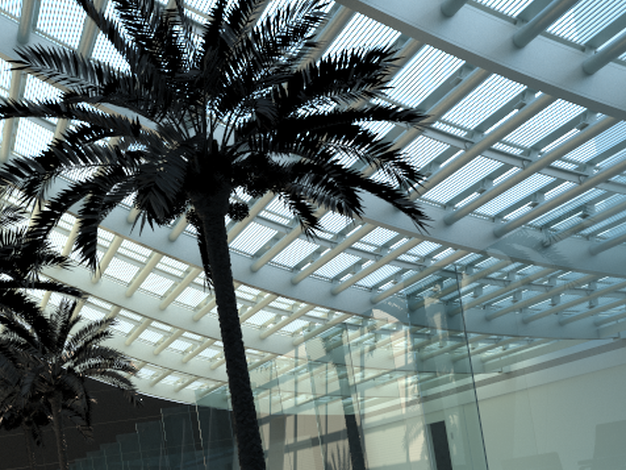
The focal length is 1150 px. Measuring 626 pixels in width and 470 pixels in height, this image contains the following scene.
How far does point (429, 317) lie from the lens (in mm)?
9924

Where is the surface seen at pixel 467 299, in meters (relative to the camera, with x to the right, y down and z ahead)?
(1.33, 0.56, 9.94)

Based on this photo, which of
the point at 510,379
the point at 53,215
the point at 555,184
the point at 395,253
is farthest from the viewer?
the point at 395,253

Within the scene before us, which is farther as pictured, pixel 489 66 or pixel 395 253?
pixel 395 253

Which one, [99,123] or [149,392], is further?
[149,392]

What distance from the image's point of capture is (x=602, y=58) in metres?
14.1

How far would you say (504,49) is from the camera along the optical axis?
14.2 m

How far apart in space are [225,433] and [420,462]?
716 centimetres

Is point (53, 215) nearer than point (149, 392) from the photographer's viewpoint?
Yes

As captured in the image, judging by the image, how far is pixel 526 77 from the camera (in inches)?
561

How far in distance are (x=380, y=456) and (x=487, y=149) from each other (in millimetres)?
6775

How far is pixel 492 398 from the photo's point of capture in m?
9.60

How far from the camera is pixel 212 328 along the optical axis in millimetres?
31122

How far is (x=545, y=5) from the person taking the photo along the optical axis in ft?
46.2

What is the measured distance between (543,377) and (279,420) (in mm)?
6865

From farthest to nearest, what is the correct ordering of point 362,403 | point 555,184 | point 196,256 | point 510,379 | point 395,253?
point 196,256, point 395,253, point 555,184, point 362,403, point 510,379

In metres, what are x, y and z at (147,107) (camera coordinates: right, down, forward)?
(-1.72, -1.30, 12.30)

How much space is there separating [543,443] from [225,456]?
955 centimetres

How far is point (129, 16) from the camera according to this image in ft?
40.9

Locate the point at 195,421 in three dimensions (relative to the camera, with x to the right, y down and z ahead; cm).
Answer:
(-210, 331, 2015)

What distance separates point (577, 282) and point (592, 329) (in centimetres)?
37

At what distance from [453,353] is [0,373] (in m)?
23.3

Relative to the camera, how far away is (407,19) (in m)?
13.9
